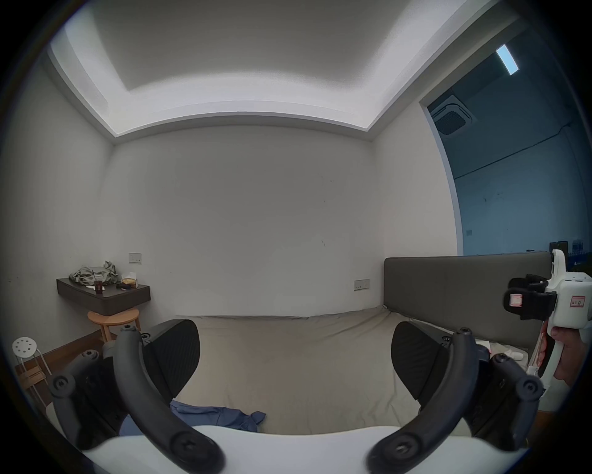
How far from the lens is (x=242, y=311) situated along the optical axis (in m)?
1.346

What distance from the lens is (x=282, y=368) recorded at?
678 millimetres

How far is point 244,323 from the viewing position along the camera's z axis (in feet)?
4.034

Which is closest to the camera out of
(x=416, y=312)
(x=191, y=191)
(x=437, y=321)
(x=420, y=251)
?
(x=437, y=321)

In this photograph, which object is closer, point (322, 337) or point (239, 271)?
point (322, 337)

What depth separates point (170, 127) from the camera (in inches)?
51.47

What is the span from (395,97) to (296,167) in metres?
1.201

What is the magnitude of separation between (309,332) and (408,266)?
37.00 inches

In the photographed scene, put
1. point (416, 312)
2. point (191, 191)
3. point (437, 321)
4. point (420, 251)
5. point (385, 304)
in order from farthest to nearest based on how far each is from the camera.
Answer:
1. point (385, 304)
2. point (191, 191)
3. point (420, 251)
4. point (416, 312)
5. point (437, 321)

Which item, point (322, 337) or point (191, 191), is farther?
point (191, 191)

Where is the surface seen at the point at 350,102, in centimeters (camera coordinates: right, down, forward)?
(60.1, -150.1, 150.9)

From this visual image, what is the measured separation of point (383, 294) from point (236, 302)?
1.409m

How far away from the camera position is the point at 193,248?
4.339 feet

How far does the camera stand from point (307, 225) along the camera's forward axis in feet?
5.012

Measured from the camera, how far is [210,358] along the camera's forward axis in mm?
699

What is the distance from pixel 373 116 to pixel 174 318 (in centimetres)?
281.7

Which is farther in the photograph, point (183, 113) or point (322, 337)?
point (183, 113)

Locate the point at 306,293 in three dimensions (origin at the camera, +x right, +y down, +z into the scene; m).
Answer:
(0.084, 0.485, 1.460)

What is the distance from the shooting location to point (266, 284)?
1.408 m

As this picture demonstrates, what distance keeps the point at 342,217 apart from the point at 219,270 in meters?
1.190

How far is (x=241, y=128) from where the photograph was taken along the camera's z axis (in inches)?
59.68

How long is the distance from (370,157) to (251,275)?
177.4 centimetres

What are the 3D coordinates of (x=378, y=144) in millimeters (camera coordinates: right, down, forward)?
(928, -1054, 1670)
